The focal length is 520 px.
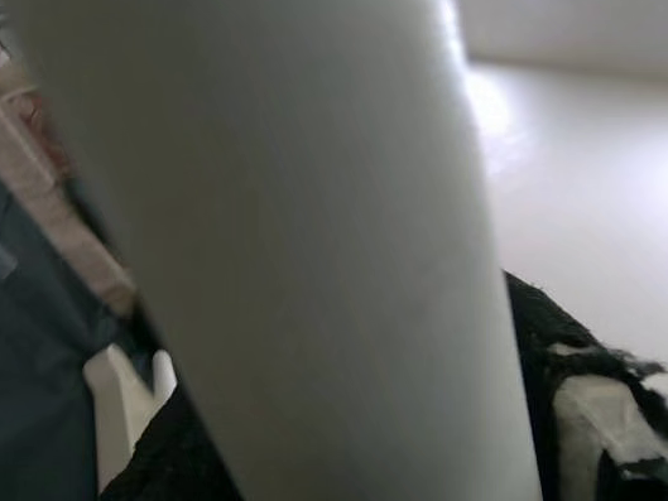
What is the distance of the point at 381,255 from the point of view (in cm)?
6.3

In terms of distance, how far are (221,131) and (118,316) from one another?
2.635 feet

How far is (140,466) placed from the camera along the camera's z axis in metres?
0.062

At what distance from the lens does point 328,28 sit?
2.19 inches

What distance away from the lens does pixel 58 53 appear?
5.4cm

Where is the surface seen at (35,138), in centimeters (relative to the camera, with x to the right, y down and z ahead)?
(-58.7, -22.1, 102.4)

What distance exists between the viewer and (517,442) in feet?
0.198

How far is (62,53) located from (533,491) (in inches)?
2.89

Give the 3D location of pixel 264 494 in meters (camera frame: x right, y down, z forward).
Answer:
(-0.008, 0.030, 0.062)

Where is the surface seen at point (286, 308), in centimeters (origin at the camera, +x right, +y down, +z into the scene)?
(-0.6, 0.7, 6.4)

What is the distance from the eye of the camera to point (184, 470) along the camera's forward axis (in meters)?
0.061

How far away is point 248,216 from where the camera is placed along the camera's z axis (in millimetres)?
61

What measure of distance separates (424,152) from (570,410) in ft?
0.116

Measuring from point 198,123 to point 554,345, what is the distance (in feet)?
0.169

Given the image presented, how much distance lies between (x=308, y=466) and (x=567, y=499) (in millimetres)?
31

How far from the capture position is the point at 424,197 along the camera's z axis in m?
0.064

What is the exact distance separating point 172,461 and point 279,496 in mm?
14

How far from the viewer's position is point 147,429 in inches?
2.59
